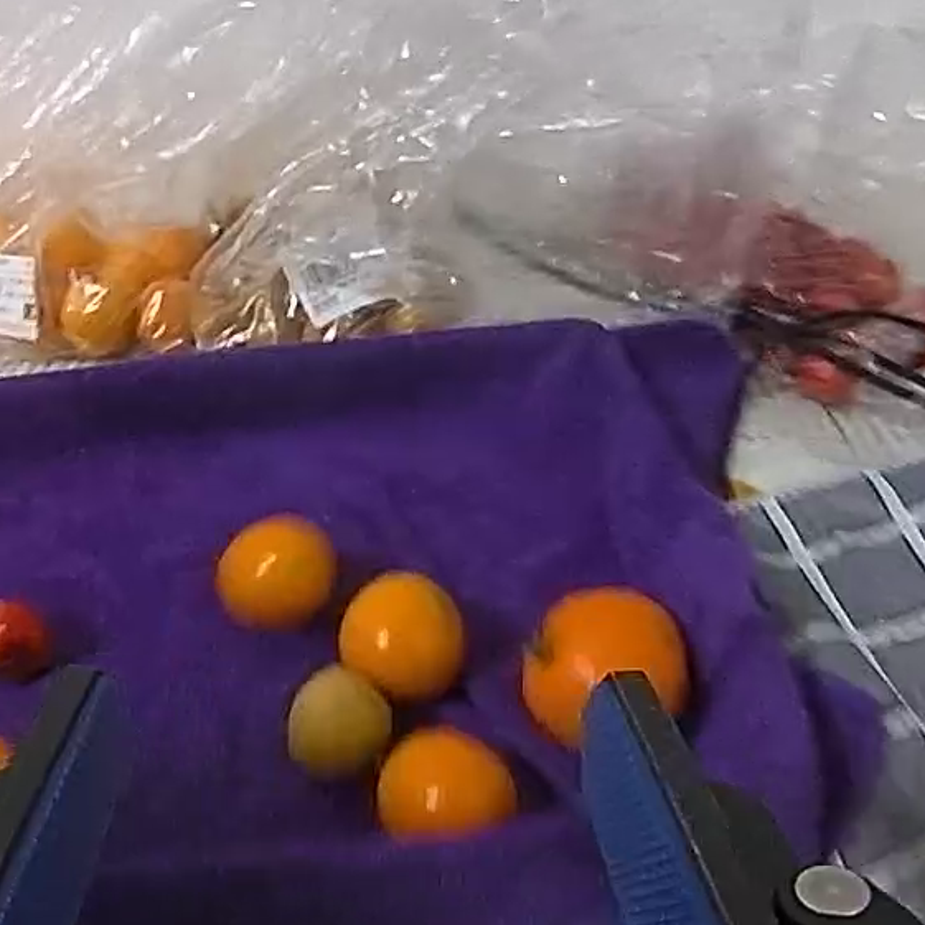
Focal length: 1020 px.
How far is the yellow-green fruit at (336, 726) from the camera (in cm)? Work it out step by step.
Real size ≈ 2.8 cm
Endpoints: (304, 767), (372, 682)
Size in pixels = √((372 − 304)² + (767 − 682)²) = 109 px
Depth = focal length × real size / size in pixels = 1020 × 2.8 / 109 = 26.2 cm
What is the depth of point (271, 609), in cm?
29.5
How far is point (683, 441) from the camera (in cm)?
35.3
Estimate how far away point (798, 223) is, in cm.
42.0
